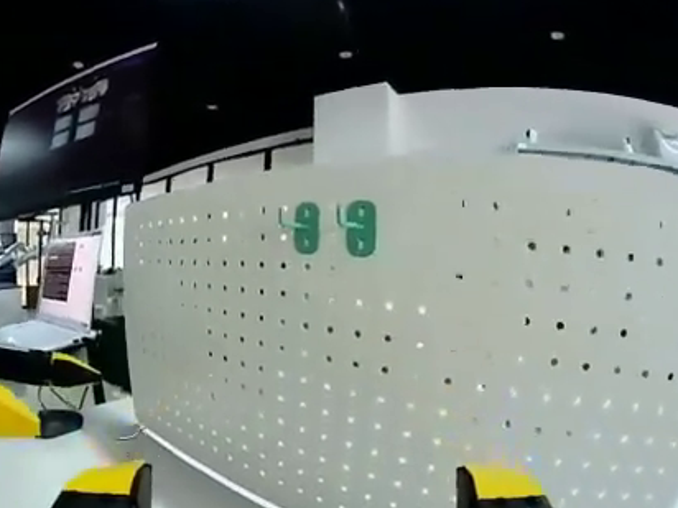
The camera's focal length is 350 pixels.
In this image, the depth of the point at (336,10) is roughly 206.3 cm.
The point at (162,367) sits 41.3 cm from the camera.
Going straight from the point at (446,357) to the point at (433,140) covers 277.2 cm.
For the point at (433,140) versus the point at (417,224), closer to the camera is the point at (417,224).
